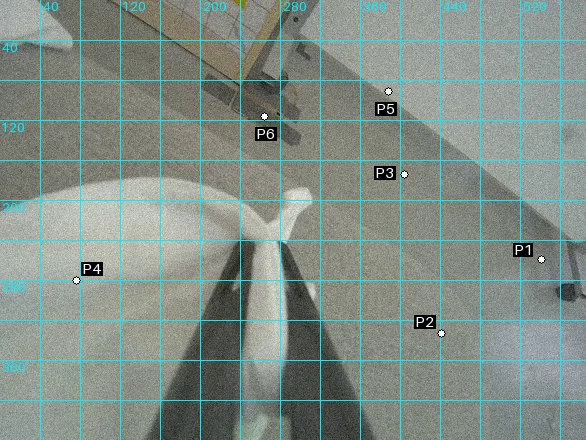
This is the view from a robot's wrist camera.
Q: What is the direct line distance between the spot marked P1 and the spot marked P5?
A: 0.764 meters
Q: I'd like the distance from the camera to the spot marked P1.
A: 1.139 meters
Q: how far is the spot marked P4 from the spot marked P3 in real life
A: 0.945 meters
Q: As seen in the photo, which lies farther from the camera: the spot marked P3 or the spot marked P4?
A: the spot marked P3
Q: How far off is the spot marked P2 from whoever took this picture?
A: 0.269 meters
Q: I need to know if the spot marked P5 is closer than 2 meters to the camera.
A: yep
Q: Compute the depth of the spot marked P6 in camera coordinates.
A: 0.759 meters
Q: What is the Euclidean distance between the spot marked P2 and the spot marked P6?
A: 0.617 meters
